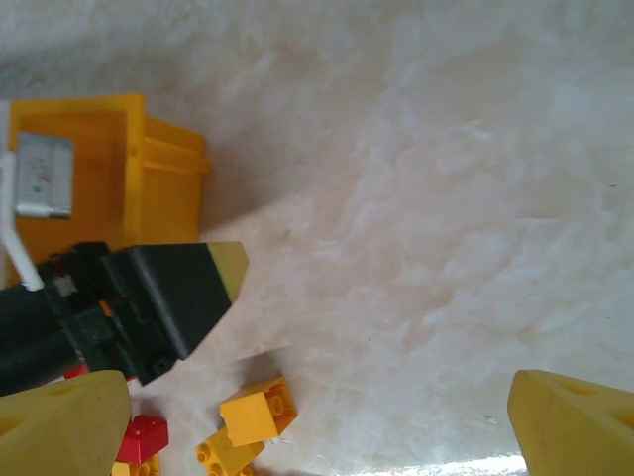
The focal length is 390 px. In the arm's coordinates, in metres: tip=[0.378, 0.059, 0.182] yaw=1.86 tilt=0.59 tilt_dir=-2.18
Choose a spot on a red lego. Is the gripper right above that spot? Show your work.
Red lego: at (146, 436)
Going straight down, the gripper lands at: (419, 296)
Error right in the image ≈ -0.209 m
Error up in the image ≈ -0.119 m
Image right, in the arm's axes = (cos(yaw), sin(yaw)) = (cos(1.86), sin(1.86)) = (-0.285, 0.958)
Image up, in the arm's axes = (-sin(yaw), cos(yaw)) = (-0.958, -0.285)
Move = error right × image right + error up × image up = -0.209 × (-0.285, 0.958) + (-0.119) × (-0.958, -0.285) = (0.174, -0.166) m
New position = tip + move = (0.378, 0.059) + (0.174, -0.166) = (0.552, -0.107) m
Length of the move = √(0.174² + (-0.166)²) = 0.240 m
Lined up (within 0.02 m)? 0.240 ≥ 0.02, so no
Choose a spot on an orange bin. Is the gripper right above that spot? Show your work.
Orange bin: at (142, 166)
Going straight down, the gripper lands at: (419, 296)
Error right in the image ≈ -0.154 m
Error up in the image ≈ 0.082 m
Image right, in the arm's axes = (cos(yaw), sin(yaw)) = (cos(1.86), sin(1.86)) = (-0.285, 0.958)
Image up, in the arm's axes = (-sin(yaw), cos(yaw)) = (-0.958, -0.285)
Move = error right × image right + error up × image up = -0.154 × (-0.285, 0.958) + 0.082 × (-0.958, -0.285) = (-0.035, -0.171) m
New position = tip + move = (0.378, 0.059) + (-0.035, -0.171) = (0.343, -0.112) m
Length of the move = √((-0.035)² + (-0.171)²) = 0.175 m
Lined up (within 0.02 m)? 0.175 ≥ 0.02, so no
